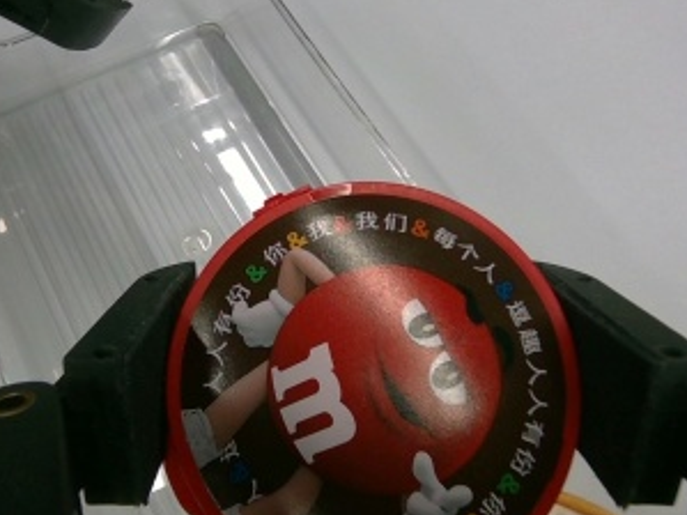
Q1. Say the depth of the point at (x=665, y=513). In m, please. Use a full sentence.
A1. Relative to the camera, the point at (x=665, y=513) sits at a depth of 0.228 metres.

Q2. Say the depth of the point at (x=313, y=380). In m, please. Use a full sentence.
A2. Relative to the camera, the point at (x=313, y=380) sits at a depth of 0.068 metres.

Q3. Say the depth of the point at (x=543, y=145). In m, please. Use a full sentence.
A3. Relative to the camera, the point at (x=543, y=145) sits at a depth of 0.293 metres.

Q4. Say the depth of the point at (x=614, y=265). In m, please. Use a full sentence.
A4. Relative to the camera, the point at (x=614, y=265) sits at a depth of 0.269 metres.

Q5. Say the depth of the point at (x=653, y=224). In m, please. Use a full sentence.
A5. Relative to the camera, the point at (x=653, y=224) sits at a depth of 0.281 metres.

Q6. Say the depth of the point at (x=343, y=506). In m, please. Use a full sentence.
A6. Relative to the camera, the point at (x=343, y=506) sits at a depth of 0.067 metres.

